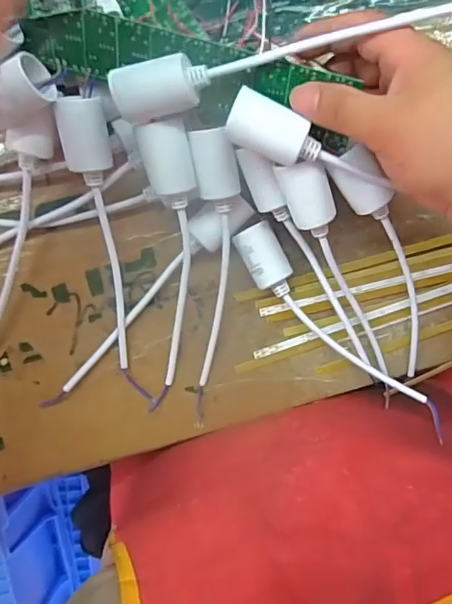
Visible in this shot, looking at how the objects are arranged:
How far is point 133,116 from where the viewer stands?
0.311 meters

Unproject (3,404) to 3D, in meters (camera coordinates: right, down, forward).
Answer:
(-0.158, 0.075, 0.404)

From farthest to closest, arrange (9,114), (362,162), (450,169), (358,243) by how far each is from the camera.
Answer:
(358,243) → (9,114) → (362,162) → (450,169)

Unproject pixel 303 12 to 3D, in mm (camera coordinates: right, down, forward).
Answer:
(58, -209, 383)

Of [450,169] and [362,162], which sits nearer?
[450,169]

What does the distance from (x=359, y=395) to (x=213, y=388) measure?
0.367ft

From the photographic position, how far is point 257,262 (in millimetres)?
367

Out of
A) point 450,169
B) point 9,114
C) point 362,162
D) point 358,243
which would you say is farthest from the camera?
point 358,243

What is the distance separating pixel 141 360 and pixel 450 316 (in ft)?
0.786

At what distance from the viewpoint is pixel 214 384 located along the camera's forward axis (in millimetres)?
401

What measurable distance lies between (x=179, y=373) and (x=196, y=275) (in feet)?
0.244

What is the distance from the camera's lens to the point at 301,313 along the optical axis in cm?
37.9

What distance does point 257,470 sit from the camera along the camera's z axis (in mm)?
332

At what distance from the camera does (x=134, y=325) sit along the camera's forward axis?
400 millimetres

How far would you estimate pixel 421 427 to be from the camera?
36.0 centimetres

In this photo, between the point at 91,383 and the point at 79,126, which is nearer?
the point at 79,126

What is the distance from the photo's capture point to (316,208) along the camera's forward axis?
326mm

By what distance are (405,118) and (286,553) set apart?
230mm

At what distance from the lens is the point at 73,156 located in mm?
352

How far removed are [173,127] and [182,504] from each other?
0.770ft

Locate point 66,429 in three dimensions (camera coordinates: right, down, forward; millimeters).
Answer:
(-115, 95, 404)

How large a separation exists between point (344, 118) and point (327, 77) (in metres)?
0.029

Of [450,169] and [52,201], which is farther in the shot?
[52,201]
